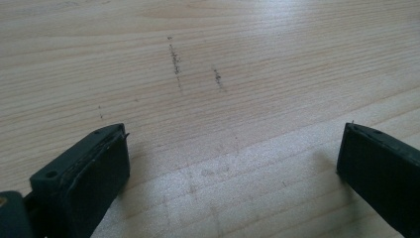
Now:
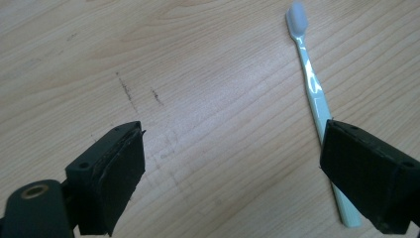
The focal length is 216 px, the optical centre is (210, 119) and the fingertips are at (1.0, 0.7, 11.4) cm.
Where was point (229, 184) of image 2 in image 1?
out of view
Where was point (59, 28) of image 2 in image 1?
out of view
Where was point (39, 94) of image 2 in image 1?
[53, 39]
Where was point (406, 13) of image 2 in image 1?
out of view
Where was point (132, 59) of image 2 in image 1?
[195, 27]
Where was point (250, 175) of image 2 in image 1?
out of view
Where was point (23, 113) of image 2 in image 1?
[19, 55]
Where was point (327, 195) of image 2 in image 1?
out of view
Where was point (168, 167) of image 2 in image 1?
[212, 195]
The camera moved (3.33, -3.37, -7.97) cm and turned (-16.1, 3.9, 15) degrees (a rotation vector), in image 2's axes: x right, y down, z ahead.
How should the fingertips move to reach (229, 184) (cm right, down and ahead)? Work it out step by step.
Match in image 1: out of view, so can't triangulate
Estimated depth ≈ 17.1 cm
Right of the camera = (x − centre x) × depth / focal length = (229 − 210) × 17.1 / 216 = 1.5 cm
Down from the camera = (y − centre y) × depth / focal length = (184 − 119) × 17.1 / 216 = 5.1 cm
Offset = (right, down, depth) − fingertips = (1.5, 5.1, 17.1) − (1.0, 0.7, 11.4) = (0.5, 4.4, 5.7) cm
Between the fingers? no
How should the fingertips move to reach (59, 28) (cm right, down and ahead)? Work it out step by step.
Match in image 1: out of view, so can't triangulate
Estimated depth ≈ 20.1 cm
Right of the camera ≈ -14.2 cm
Down from the camera ≈ -8.6 cm
Offset = (right, down, depth) − fingertips = (-14.2, -8.6, 20.1) − (1.0, 0.7, 11.4) = (-15.2, -9.3, 8.7) cm
Between the fingers? no
